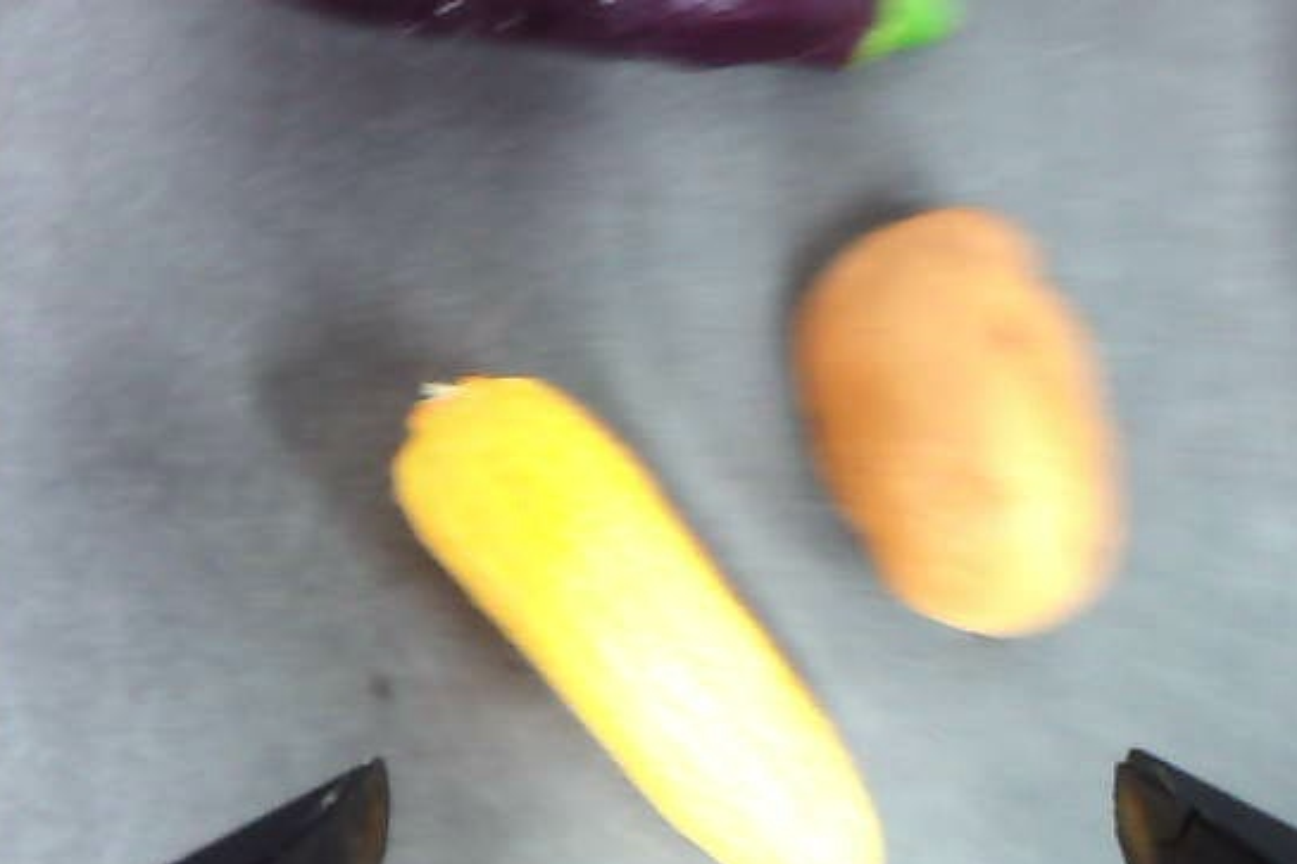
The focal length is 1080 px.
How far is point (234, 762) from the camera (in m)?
0.22
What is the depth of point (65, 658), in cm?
21.2
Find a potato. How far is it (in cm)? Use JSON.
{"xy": [955, 417], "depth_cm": 21.8}
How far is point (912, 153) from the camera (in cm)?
28.0
